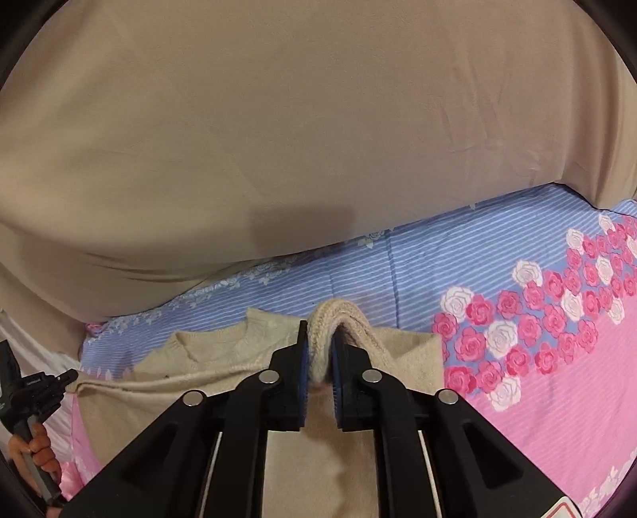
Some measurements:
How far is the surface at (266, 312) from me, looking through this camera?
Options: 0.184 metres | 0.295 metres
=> 0.295 metres
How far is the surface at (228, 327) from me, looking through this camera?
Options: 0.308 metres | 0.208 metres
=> 0.308 metres
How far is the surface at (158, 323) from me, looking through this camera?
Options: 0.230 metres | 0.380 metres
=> 0.380 metres
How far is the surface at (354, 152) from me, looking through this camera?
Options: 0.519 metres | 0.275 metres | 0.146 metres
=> 0.146 metres
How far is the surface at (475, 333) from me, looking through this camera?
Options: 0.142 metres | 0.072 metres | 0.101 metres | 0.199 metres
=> 0.199 metres
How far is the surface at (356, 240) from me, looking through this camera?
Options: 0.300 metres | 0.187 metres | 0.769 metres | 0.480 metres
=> 0.300 metres
